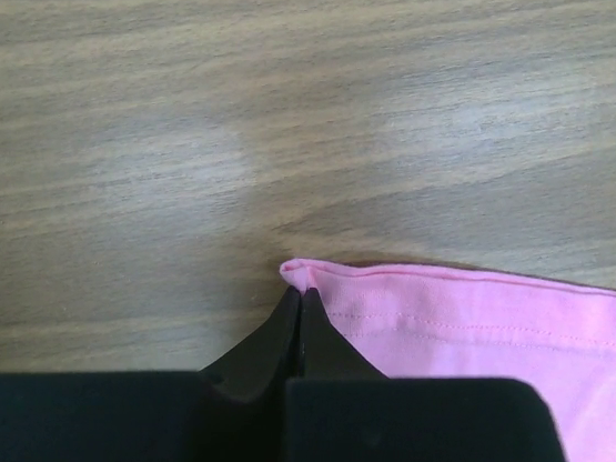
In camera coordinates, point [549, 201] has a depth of 6.0 inches.
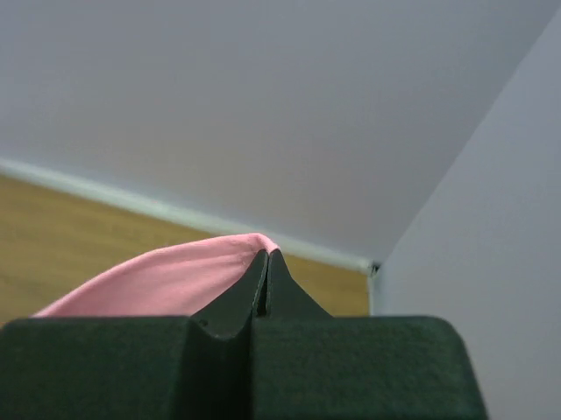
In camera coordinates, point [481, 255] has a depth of 19.5 inches.
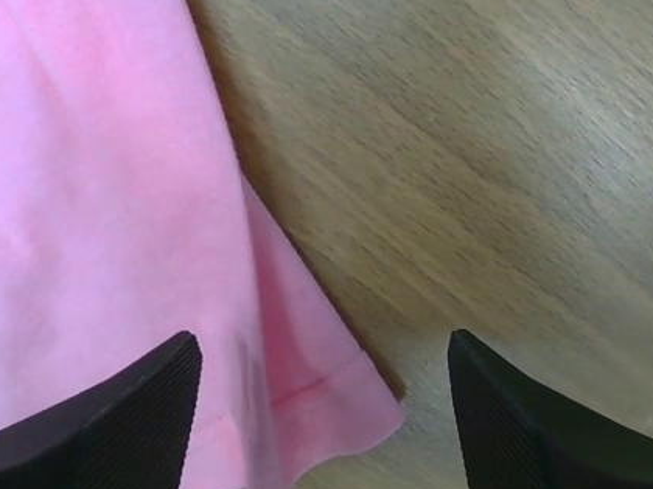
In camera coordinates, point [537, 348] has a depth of 6.6 inches.
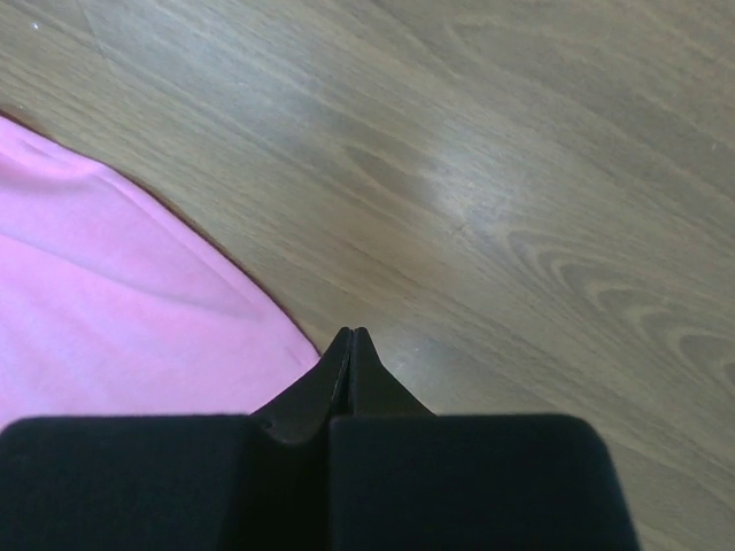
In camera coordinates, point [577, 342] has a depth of 8.3 inches.
